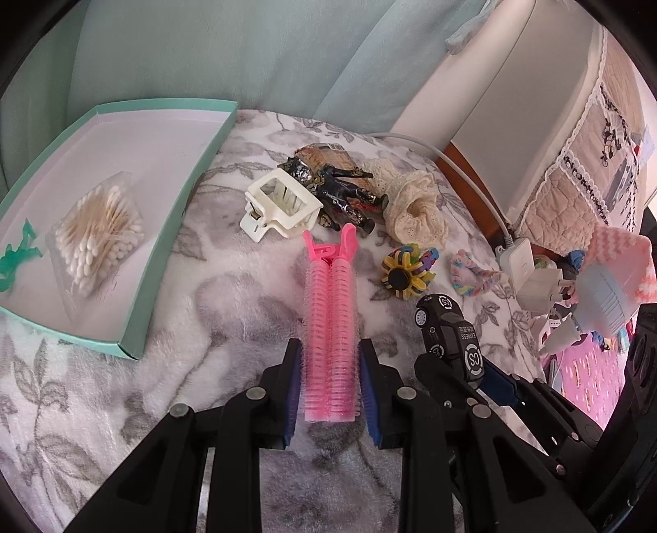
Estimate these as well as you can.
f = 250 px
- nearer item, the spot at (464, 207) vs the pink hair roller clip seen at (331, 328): The pink hair roller clip seen at (331, 328)
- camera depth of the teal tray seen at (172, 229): 13.7 cm
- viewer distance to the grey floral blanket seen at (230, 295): 14.6 cm
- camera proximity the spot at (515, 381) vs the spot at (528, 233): The spot at (515, 381)
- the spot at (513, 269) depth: 27.2 cm
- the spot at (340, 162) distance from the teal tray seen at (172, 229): 16.6 cm
